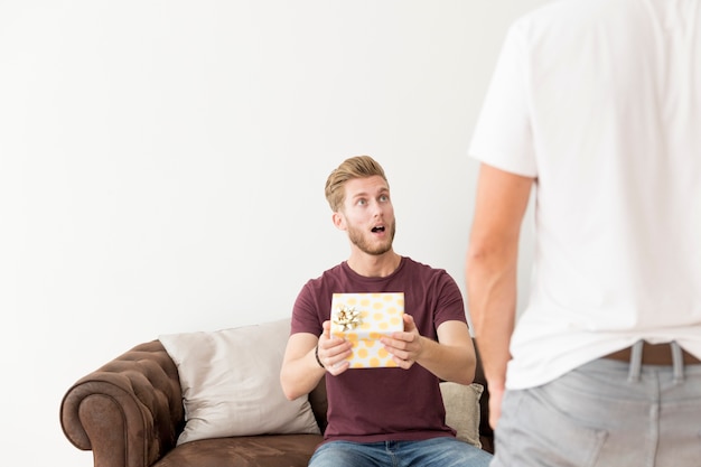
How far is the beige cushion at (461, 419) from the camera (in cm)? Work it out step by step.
Edges: (475, 383), (475, 446)
Real size: about 23.1 cm
Apparent size = 446 - 383 = 63 px
Focal length: about 840 px
Distance = focal length * real size / apparent size = 840 * 23.1 / 63 = 308.0 cm
